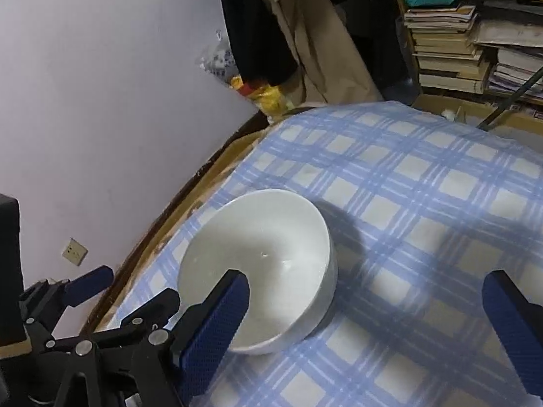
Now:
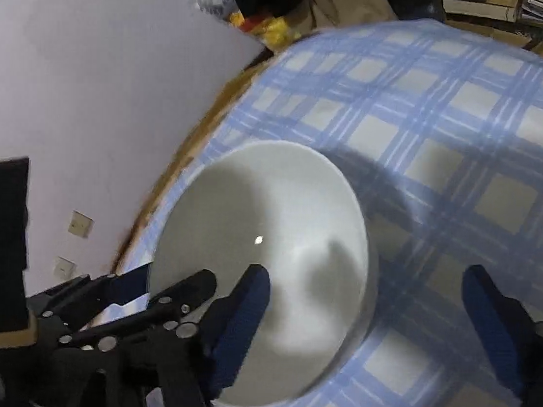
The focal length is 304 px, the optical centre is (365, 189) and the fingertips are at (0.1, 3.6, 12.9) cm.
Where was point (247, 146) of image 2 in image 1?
[251, 194]
